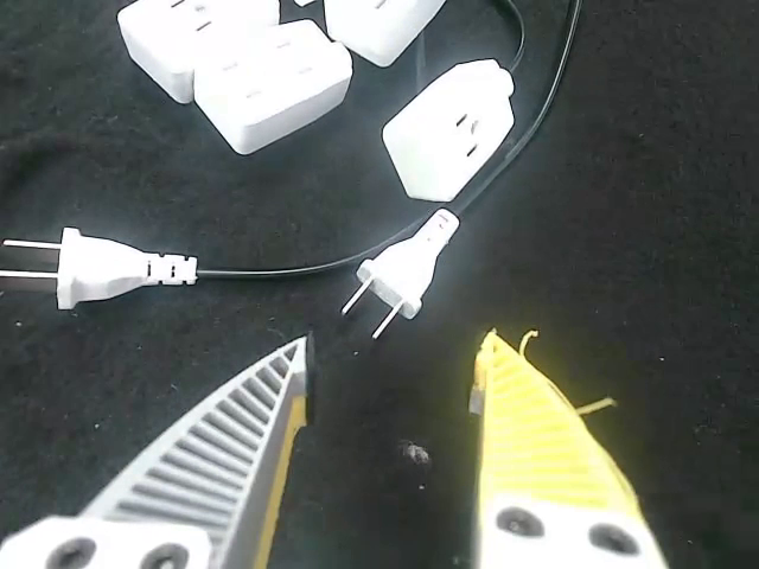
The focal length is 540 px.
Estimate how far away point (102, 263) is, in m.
0.16
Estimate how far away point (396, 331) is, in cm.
18.1
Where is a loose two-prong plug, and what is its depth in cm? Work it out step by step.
Location: (396, 279)
Endpoints: (375, 257), (431, 283)
Span in the image = √((431 - 375)² + (283 - 257)²) = 62 px
Physical span ≈ 2.1 cm
Distance = focal length × physical span / span in the image = 540 × 2.1 / 62 = 18.3 cm
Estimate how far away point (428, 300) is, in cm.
18.7
